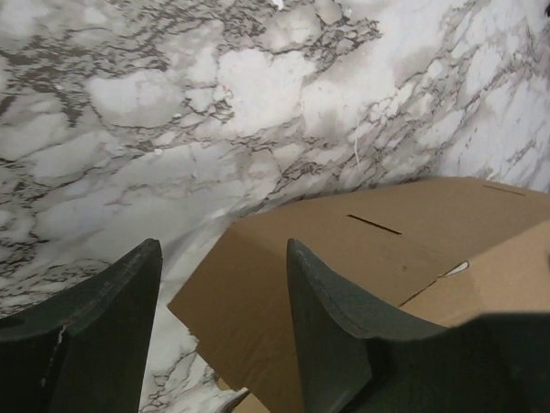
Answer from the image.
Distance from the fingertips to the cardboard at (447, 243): 10.9 cm.
